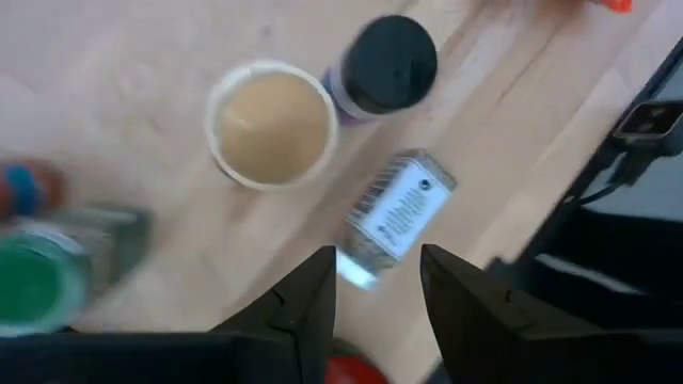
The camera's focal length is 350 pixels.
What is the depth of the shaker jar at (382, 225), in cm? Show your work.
True size ≈ 10.7 cm
Edges: (342, 277), (434, 160)
Size in the image = √((434 - 342)² + (277 - 160)²) = 149 px
Depth = focal length · true size / size in the image = 350 · 10.7 / 149 = 25.1 cm
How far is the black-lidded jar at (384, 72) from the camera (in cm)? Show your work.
True size ≈ 4.2 cm
Edges: (351, 43), (419, 102)
Size in the image = √((419 - 351)² + (102 - 43)²) = 90 px
Depth = focal length · true size / size in the image = 350 · 4.2 / 90 = 16.3 cm
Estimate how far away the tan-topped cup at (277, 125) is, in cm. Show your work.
True size ≈ 5.8 cm
Edges: (204, 125), (337, 125)
Size in the image = 337 - 204 = 133 px
Depth = focal length · true size / size in the image = 350 · 5.8 / 133 = 15.3 cm
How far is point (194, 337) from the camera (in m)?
0.035
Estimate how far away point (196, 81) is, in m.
0.244
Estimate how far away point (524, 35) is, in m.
0.297
